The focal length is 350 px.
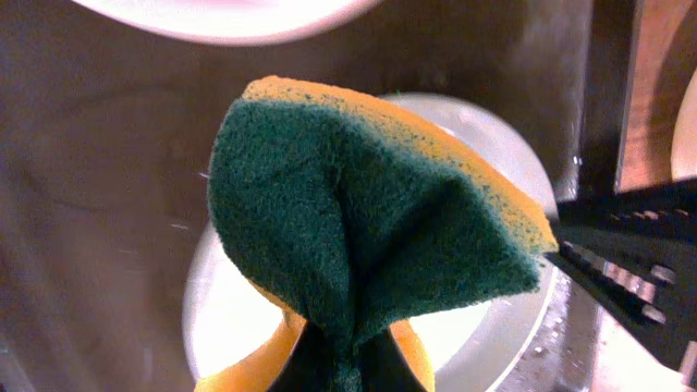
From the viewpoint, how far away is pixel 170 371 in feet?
0.563

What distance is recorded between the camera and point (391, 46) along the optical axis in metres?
0.164

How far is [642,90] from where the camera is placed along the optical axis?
0.220 metres

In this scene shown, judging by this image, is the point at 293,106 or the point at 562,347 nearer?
the point at 293,106

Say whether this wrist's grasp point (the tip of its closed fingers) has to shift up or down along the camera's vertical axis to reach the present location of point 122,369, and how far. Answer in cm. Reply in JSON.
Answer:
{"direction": "down", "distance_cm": 4.7}

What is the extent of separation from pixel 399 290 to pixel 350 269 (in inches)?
0.46

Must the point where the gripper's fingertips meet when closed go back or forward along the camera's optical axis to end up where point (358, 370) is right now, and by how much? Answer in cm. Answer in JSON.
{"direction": "back", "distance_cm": 3.5}

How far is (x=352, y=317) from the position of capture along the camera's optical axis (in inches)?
3.04

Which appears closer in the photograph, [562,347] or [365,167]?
[365,167]

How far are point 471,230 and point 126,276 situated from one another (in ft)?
0.494

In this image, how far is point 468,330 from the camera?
0.740 ft

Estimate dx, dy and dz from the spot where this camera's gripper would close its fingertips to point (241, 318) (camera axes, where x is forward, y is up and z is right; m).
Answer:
(0.079, -0.026, -0.053)

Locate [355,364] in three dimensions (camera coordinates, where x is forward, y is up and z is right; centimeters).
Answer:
(6.3, -3.0, 0.1)

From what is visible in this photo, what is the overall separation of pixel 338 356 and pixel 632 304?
172 millimetres

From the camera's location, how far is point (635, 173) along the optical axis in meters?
0.237

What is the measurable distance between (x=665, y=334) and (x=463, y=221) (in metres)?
0.150

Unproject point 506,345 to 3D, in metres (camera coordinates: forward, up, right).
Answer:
(0.230, -0.098, 0.103)

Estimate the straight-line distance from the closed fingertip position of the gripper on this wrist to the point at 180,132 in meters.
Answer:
0.106

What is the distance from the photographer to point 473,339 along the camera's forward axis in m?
0.228

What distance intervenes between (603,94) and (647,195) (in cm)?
7.2

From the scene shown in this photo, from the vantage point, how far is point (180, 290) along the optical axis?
0.535ft

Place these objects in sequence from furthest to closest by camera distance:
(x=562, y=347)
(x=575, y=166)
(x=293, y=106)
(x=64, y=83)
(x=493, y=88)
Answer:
(x=562, y=347) > (x=575, y=166) > (x=493, y=88) > (x=64, y=83) > (x=293, y=106)

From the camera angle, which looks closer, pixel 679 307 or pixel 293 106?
pixel 293 106

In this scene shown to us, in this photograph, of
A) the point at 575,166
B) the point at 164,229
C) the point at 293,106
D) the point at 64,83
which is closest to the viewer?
the point at 293,106

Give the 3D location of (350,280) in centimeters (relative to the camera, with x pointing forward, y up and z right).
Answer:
(7.9, -1.9, 0.0)

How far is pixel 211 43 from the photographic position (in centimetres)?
14.1

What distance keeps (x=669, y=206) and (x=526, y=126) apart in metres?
0.075
